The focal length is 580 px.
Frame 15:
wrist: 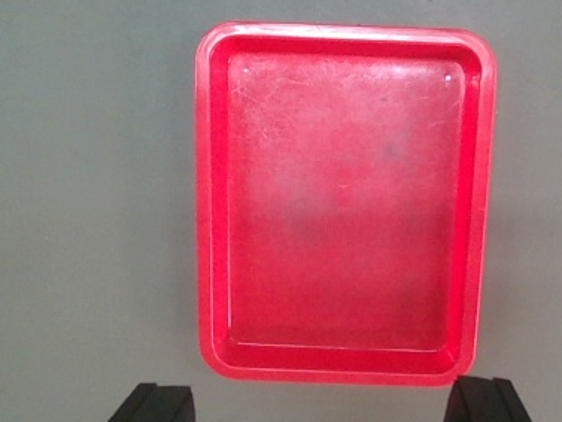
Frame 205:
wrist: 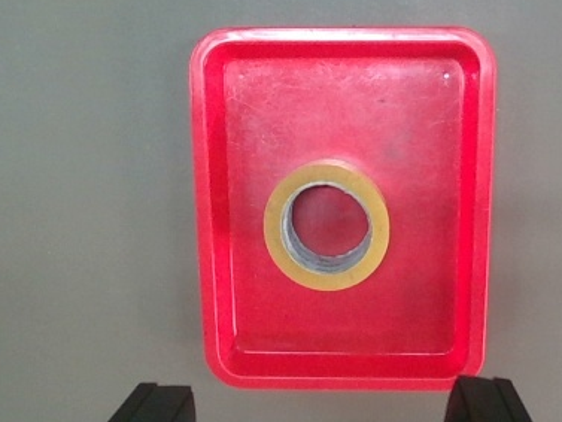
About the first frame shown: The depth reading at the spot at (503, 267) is 21.3 inches.
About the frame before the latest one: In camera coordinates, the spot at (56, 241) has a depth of 23.8 inches.
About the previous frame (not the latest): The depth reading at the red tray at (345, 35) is 19.9 inches.
